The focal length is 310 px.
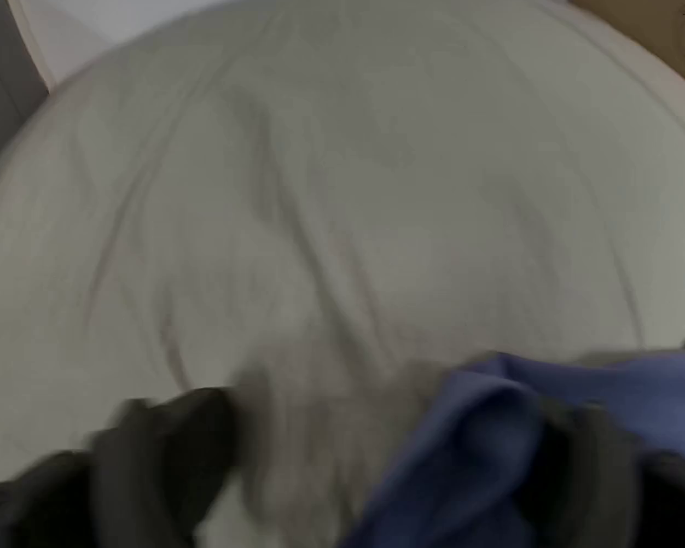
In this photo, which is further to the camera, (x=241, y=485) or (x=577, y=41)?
(x=577, y=41)

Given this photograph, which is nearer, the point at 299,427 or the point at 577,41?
the point at 299,427

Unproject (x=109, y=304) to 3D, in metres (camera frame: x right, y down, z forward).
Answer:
(-0.111, 0.016, 0.122)

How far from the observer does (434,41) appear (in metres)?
0.231

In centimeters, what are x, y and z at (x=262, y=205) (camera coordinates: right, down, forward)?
(-3.7, -3.1, 13.9)

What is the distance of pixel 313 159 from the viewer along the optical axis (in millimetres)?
151

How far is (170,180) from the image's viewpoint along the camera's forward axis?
6.24 inches

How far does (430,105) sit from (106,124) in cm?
29.4

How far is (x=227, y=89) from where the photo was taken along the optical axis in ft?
0.686

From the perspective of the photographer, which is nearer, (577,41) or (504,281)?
(504,281)

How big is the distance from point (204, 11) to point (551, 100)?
699 millimetres

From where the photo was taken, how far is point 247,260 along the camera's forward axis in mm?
125

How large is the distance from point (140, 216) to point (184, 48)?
0.332 metres

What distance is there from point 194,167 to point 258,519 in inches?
6.84

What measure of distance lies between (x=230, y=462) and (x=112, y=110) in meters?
0.344

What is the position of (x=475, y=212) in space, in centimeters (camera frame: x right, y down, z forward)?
(5.7, -2.6, 12.5)

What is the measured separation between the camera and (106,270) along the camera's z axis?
0.132 m

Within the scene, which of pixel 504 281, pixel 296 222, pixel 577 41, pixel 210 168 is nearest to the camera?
pixel 504 281

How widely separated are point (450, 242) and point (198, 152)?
153 mm

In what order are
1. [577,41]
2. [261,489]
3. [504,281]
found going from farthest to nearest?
1. [577,41]
2. [504,281]
3. [261,489]

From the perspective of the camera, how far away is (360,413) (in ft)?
0.302

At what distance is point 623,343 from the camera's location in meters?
0.088

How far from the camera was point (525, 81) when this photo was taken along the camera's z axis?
0.609ft
